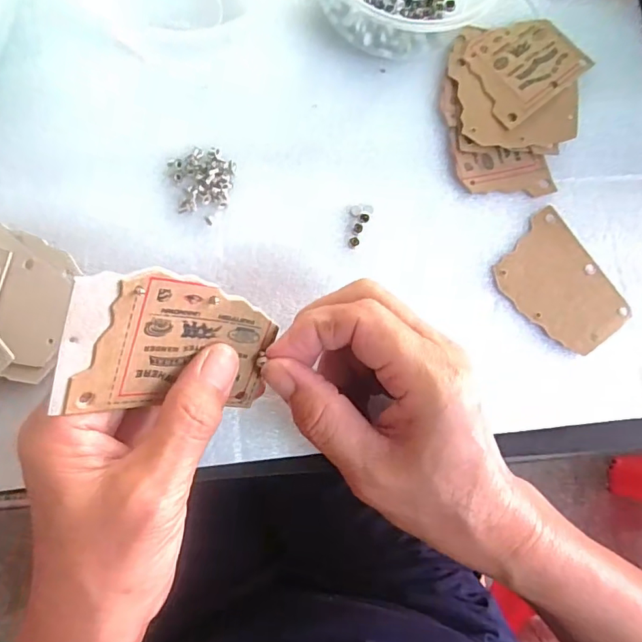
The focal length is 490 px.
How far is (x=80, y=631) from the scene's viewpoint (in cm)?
15.8

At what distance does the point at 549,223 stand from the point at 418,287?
8.9cm

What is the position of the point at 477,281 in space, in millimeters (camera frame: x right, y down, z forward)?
(87, -21, 282)

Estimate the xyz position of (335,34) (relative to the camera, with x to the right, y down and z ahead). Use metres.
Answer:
(0.008, -0.163, 0.294)

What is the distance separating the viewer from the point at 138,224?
0.26 meters

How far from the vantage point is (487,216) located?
0.953 feet

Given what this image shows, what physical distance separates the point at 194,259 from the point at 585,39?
277 millimetres

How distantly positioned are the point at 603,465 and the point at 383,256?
1.03 metres

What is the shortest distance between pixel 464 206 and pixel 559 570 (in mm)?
190

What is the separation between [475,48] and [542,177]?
0.09 m

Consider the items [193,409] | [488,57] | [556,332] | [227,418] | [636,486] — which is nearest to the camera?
[193,409]

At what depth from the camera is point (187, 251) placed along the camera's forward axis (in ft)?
0.86

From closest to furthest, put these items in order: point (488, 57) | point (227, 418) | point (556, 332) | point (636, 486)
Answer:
point (227, 418), point (556, 332), point (488, 57), point (636, 486)

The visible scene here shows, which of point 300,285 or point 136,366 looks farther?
point 300,285

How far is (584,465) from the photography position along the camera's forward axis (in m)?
1.06

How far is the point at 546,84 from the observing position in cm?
30.8

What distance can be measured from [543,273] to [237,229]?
0.17 metres

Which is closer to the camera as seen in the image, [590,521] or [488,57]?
[488,57]

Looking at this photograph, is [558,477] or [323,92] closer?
[323,92]

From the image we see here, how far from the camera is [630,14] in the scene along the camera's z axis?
337mm

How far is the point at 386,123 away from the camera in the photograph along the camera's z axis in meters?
0.29

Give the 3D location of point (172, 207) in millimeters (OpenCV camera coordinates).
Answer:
(-80, -60, 264)

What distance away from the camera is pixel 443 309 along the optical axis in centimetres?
27.3
